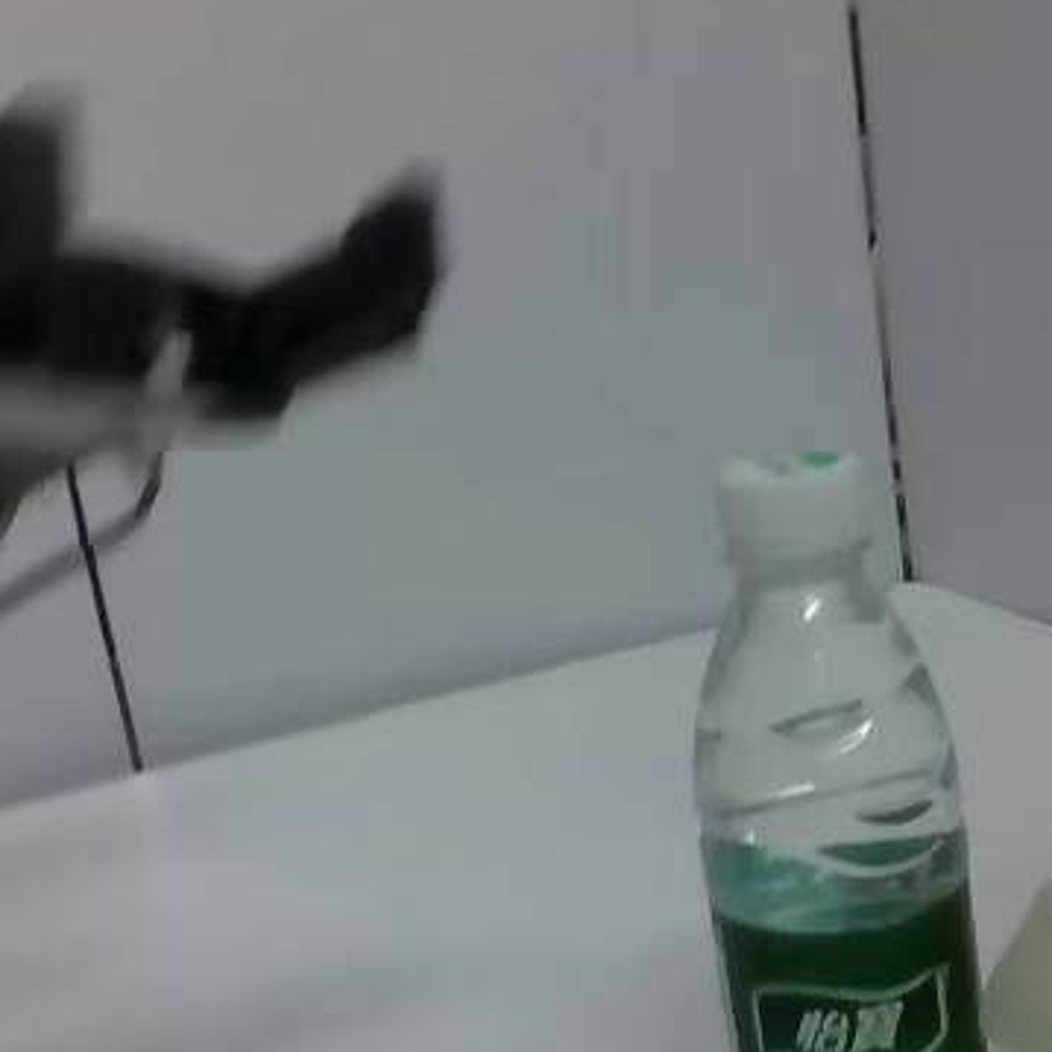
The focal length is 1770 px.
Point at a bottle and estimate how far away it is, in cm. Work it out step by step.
Location: (833, 833)
Endpoints: (708, 871), (966, 839)
Apparent size = √((966 - 708)² + (871 - 839)²) = 260 px
Actual size ≈ 5.7 cm
Depth = focal length × actual size / apparent size = 1770 × 5.7 / 260 = 38.8 cm
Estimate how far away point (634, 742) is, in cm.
77.3
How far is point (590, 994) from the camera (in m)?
0.558
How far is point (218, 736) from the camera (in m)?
0.872
